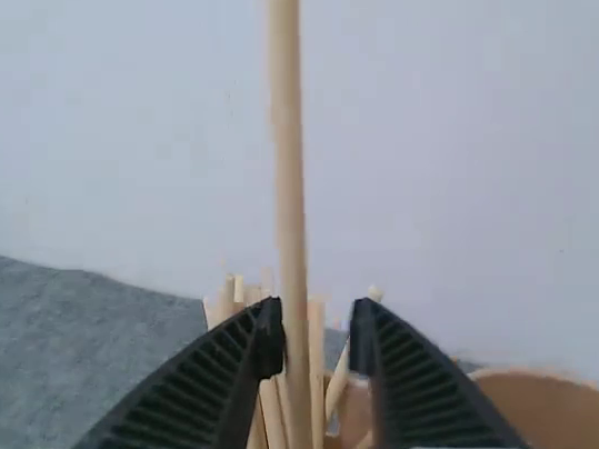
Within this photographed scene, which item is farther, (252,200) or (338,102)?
(252,200)

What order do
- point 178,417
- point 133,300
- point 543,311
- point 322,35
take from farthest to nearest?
point 133,300 > point 543,311 > point 322,35 > point 178,417

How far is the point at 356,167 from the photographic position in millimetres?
379

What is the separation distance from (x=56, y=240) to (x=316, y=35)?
0.325 meters

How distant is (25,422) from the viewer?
0.347 m

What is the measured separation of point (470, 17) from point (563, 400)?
248 mm

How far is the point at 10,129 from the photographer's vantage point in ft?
1.479

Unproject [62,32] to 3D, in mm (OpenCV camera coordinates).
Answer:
(-181, -147, 392)

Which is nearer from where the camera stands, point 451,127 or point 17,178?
point 451,127

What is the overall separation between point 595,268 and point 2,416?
1.415ft

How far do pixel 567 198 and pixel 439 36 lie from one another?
146 mm

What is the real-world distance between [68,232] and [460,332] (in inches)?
14.64

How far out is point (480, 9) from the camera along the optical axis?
30.7 centimetres

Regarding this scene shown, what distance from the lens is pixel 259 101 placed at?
0.375m

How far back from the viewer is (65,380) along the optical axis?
382 millimetres

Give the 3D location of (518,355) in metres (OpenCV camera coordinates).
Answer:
(0.185, 0.110, 0.419)

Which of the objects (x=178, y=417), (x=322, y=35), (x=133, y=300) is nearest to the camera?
(x=178, y=417)

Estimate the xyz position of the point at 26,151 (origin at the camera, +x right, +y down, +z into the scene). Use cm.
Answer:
(-24.2, -6.5, 45.7)

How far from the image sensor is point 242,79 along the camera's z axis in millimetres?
370

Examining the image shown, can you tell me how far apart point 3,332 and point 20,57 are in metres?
0.223

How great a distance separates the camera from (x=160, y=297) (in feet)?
1.565

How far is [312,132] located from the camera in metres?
0.375
